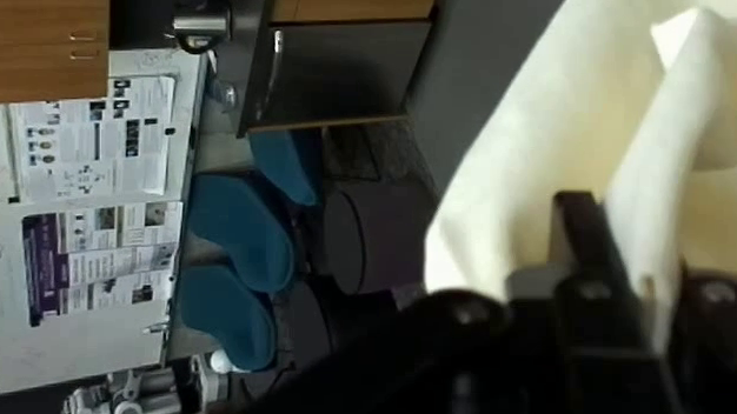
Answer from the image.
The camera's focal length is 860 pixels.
Prompt: From where this photo was taken, how far away is the point at x=97, y=353, in m? No need to be exact.
Response: About 7.9 m.

Prompt: Depth to the point at x=493, y=59, please. Give it in m. No need to be exact.
Response: About 3.8 m.

Prompt: How far does the camera sit from the point at x=172, y=299, in m? No need to be exact.
Response: About 7.5 m.

